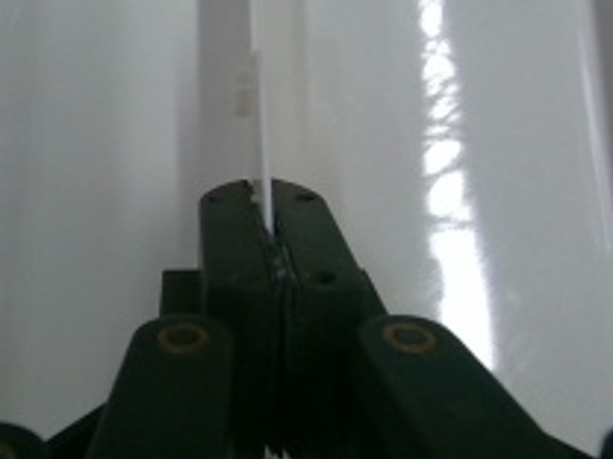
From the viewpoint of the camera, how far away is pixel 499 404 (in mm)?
68

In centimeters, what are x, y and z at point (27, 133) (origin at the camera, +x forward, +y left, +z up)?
(18.9, 8.7, 3.0)

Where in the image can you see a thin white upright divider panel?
[257,66]

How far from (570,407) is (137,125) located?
15.4cm

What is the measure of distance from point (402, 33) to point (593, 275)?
0.310 feet

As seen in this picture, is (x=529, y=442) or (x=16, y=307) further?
(x=16, y=307)

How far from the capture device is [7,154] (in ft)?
0.615

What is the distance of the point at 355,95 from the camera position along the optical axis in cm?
20.6

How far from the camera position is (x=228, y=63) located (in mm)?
200

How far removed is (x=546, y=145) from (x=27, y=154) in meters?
0.163

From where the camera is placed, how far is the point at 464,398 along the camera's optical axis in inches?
2.69

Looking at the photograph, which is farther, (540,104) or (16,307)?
(540,104)

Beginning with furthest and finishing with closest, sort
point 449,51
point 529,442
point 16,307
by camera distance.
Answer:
point 449,51, point 16,307, point 529,442

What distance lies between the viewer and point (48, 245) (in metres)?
0.187

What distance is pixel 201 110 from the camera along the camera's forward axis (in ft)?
0.650

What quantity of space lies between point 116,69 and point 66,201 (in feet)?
0.149

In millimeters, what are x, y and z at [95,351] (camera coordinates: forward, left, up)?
(186, 63, -37)

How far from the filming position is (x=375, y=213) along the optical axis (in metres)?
0.202
